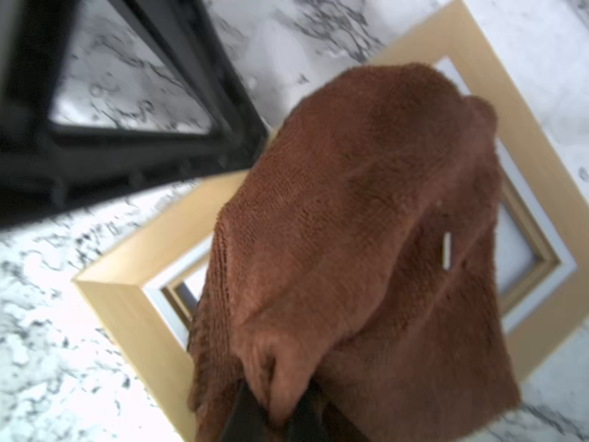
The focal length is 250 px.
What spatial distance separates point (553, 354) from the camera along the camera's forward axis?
0.457 feet

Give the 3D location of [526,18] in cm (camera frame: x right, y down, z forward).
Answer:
(12.4, -10.1, 14.1)

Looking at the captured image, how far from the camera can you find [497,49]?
0.454ft

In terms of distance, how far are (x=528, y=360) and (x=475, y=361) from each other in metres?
0.058

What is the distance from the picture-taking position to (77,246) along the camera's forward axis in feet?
0.335

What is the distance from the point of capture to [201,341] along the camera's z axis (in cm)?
9.4

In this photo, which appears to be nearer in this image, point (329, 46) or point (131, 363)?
point (131, 363)

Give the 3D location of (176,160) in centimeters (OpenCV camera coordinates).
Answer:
(-3.5, -1.7, 7.1)

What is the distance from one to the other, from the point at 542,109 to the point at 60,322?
25.7cm

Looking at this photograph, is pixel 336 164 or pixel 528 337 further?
pixel 528 337

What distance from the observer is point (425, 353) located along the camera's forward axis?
0.099m

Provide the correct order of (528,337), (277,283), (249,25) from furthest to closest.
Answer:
(528,337), (249,25), (277,283)

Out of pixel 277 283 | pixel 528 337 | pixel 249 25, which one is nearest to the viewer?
pixel 277 283

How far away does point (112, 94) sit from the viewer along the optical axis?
0.106 metres

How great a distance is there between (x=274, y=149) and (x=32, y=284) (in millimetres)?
118

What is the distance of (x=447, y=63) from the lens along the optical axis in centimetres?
12.6

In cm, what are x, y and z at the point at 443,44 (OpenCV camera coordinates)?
(7.1, -7.9, 12.3)

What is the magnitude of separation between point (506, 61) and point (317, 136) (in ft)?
0.410

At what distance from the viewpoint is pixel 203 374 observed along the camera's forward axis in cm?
9.2

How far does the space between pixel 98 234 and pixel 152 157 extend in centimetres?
6.6

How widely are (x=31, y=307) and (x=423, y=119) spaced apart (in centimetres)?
17.0

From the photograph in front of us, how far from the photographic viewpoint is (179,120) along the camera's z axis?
0.366 ft
